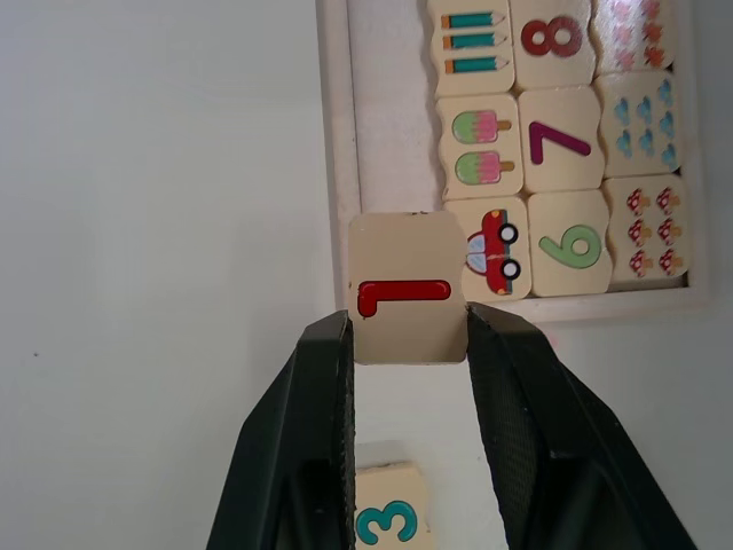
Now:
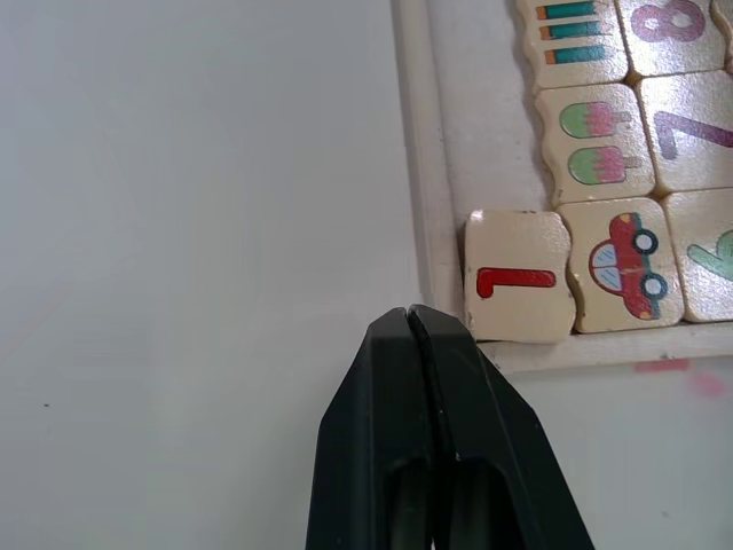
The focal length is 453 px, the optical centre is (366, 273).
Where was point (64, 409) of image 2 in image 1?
[50, 360]
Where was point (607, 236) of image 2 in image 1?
[480, 228]
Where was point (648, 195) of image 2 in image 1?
[516, 194]
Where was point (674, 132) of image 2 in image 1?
[543, 140]
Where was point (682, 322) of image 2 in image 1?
[528, 296]
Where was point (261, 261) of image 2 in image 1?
[204, 242]
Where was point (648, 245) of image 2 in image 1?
[510, 236]
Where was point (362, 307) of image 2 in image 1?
[286, 281]
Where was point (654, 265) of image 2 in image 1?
[513, 252]
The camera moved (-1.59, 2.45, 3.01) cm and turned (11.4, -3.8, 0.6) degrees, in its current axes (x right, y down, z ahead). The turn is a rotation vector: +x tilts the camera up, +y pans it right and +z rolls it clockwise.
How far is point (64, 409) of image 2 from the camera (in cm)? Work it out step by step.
In image 1: (50, 360)
Lens distortion: small
Corrected for the turn = (50, 360) rotated by (-11.4, 3.8, -0.6) degrees = (77, 456)
Parallax in y = 456 - 409 = 47 px
Pixels from centre = 456 - 273 = 183 px
Depth = (focal length × move down - pixels from centre × move ahead) / parallax = (453 × 2.45 - 183 × 3.01) / 47 = (1109.85 - 550.83) / 47 = 559.02 / 47 = 11.9 cm
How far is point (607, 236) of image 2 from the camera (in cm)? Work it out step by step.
In image 1: (480, 228)
Lens distortion: small
Corrected for the turn = (480, 228) rotated by (-11.4, 3.8, -0.6) degrees = (513, 317)
Parallax in x = 513 - 607 = -94 px
Pixels from centre = 513 - 366 = 147 px
Depth = (focal length × move right - pixels from centre × move ahead) / parallax = (453 × (-1.59) - 147 × 3.01) / (-94) = (-720.27 - 442.47) / (-94) = -1162.74 / (-94) = 12.4 cm
